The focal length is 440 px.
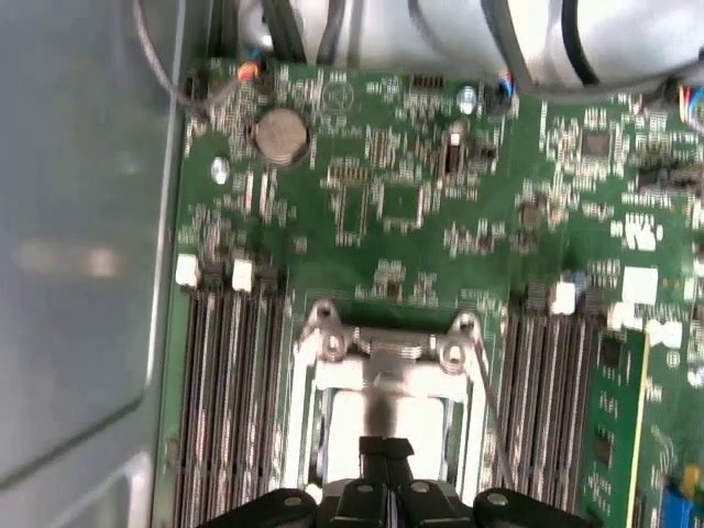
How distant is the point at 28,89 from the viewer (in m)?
0.10

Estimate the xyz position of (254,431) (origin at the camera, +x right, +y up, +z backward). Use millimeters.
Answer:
(-38, -64, -171)

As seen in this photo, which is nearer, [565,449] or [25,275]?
[25,275]

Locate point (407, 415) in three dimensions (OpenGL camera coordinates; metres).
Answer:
(0.021, -0.055, -0.164)

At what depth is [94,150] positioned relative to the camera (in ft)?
0.41

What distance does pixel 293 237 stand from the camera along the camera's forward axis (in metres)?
0.17

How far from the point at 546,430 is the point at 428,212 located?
9.6 cm

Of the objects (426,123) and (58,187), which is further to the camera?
(426,123)

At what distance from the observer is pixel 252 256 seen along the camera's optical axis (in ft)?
0.56

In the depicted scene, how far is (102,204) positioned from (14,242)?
3.5 centimetres

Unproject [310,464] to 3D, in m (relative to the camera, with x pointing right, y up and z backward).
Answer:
(-0.016, -0.076, -0.170)

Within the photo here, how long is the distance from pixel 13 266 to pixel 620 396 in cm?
18.0

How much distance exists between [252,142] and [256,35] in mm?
56

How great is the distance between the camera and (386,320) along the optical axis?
0.562ft

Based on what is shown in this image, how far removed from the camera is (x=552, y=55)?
179 millimetres

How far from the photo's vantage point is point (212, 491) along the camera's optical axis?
0.17 metres

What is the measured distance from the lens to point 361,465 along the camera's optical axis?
126 mm

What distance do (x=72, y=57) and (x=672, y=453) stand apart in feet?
0.80

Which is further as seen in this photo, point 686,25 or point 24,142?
point 686,25

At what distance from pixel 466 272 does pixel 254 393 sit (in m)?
0.10

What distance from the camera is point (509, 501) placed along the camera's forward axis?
99 millimetres
